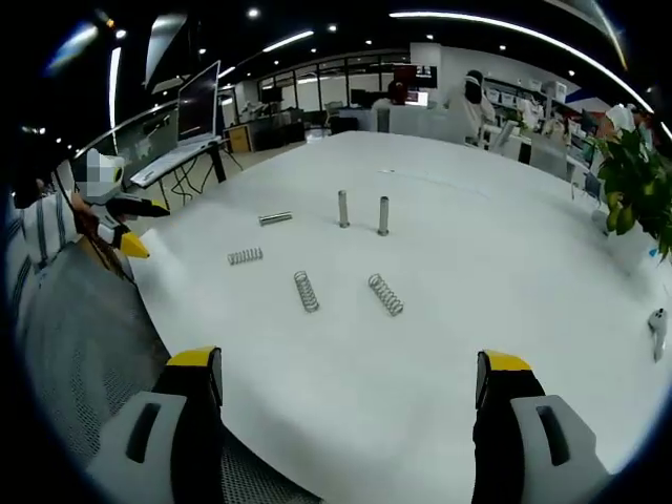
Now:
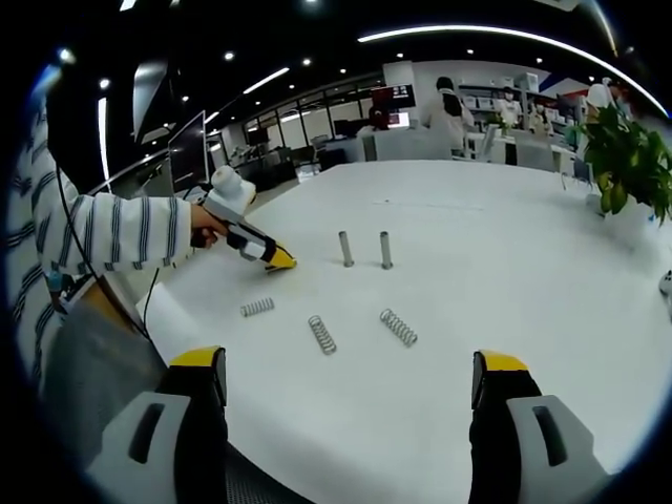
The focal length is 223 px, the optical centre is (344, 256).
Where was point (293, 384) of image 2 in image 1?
[269, 339]
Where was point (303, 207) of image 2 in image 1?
[307, 165]
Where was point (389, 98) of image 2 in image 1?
[411, 75]
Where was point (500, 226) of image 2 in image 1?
[503, 216]
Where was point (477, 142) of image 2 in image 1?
[492, 135]
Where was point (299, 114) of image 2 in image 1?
[317, 79]
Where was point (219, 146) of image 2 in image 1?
[231, 101]
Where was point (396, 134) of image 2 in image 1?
[412, 111]
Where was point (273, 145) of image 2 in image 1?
[286, 105]
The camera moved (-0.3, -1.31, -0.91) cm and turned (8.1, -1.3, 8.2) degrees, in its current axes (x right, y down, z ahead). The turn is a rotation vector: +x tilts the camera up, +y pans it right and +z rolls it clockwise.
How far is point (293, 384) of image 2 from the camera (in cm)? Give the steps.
Same point in image 1: (269, 339)
Lens distortion: too large to triangulate
Estimated depth ≈ 20.0 cm
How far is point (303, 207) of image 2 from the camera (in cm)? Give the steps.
Same point in image 1: (307, 165)
Lens distortion: small
With the camera's turn undone = (307, 165) rotated by (-8.1, 1.3, -8.2) degrees = (304, 206)
Disparity in x = 304 - 303 = 1 px, too small to triangulate
Estimated depth ≈ 66.6 cm
